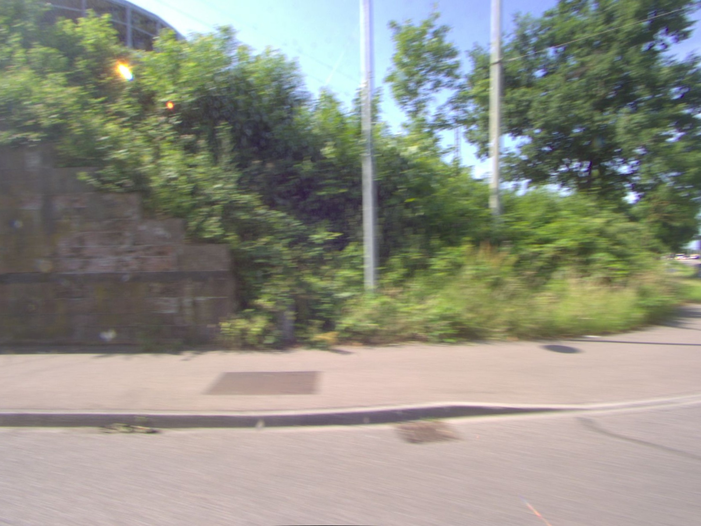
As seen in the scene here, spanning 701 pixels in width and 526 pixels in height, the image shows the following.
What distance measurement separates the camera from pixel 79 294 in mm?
7036

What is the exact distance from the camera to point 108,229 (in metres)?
7.11

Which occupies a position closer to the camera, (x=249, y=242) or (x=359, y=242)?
(x=249, y=242)

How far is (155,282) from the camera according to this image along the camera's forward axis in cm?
703

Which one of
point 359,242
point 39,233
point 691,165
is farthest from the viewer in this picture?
point 691,165

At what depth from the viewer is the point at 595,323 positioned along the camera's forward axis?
8546mm

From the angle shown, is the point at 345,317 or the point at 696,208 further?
the point at 696,208

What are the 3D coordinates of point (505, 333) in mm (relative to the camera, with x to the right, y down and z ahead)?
(2769, 1221, 7870)

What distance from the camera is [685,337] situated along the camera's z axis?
8.50 metres

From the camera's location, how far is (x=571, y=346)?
7.51 m

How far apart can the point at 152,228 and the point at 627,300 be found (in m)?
9.73

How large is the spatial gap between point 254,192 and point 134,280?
341cm

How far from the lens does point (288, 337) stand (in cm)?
718

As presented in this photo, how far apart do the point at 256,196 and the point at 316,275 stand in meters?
2.43

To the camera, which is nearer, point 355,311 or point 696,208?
point 355,311

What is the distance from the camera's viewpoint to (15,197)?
7.10 metres

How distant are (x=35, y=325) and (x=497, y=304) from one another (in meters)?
8.13

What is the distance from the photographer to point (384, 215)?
994 cm

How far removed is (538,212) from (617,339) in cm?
552

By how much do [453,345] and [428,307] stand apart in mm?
780

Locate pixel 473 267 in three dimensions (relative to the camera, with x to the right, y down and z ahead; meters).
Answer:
(2.50, 0.09, 8.97)

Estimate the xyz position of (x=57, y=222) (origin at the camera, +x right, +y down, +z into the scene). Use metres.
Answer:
(-5.02, -0.66, 7.09)

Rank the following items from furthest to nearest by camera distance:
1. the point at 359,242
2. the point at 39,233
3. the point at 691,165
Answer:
the point at 691,165 > the point at 359,242 > the point at 39,233
